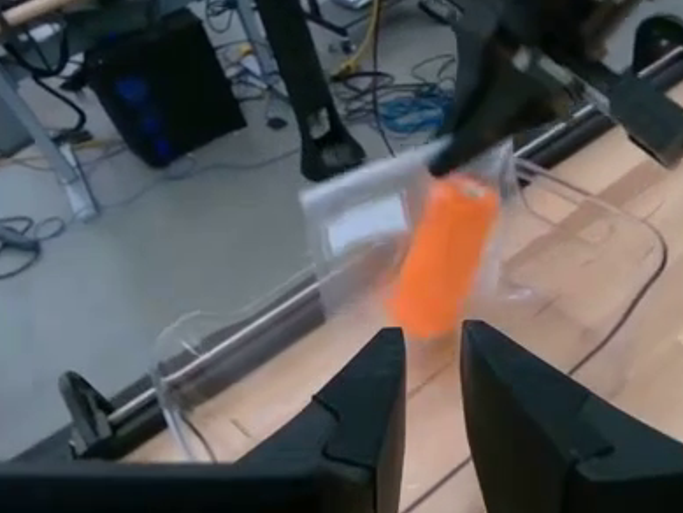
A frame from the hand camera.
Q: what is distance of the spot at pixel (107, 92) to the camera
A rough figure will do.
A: 2.2 m
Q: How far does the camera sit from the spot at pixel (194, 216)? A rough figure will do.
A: 2.2 m
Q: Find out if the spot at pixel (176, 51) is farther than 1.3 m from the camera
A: Yes
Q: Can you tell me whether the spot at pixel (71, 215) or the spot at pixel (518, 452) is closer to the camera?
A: The spot at pixel (518, 452)
